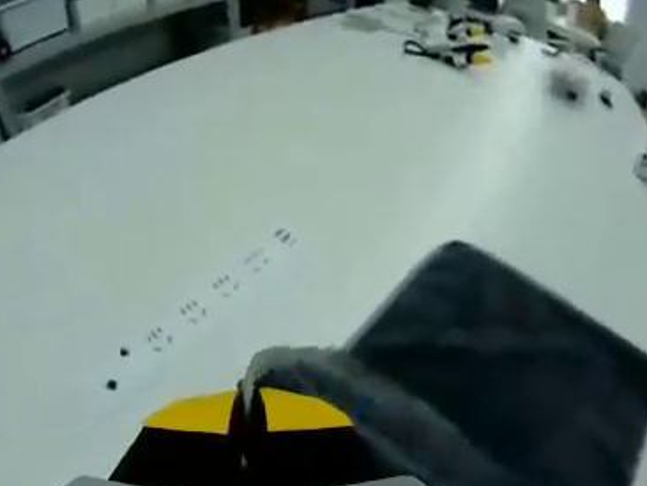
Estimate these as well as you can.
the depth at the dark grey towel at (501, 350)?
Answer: Approx. 312 millimeters.
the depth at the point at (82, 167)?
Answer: Approx. 473 millimeters.
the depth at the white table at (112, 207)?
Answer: Approx. 414 millimeters.
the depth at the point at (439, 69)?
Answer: Approx. 839 millimeters.
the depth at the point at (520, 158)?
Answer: Approx. 569 millimeters.
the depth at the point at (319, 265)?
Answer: Approx. 379 millimeters.
